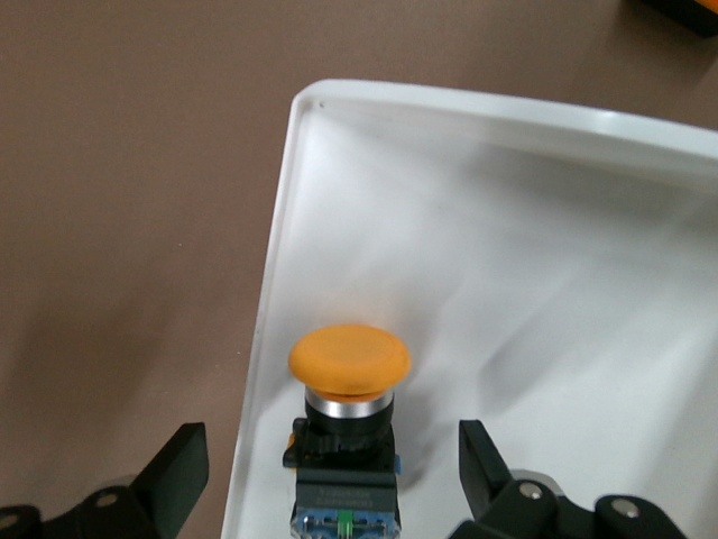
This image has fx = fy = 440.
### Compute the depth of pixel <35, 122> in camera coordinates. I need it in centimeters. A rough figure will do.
The camera is 35 cm from pixel <35, 122>.

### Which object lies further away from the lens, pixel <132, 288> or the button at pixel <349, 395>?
The more distant is pixel <132, 288>.

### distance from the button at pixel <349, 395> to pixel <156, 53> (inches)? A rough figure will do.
About 13 in.

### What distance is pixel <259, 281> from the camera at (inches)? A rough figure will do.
That's 15 in.

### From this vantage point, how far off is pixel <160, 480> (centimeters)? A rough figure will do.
Looks like 12 cm.

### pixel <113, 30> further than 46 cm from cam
Nope

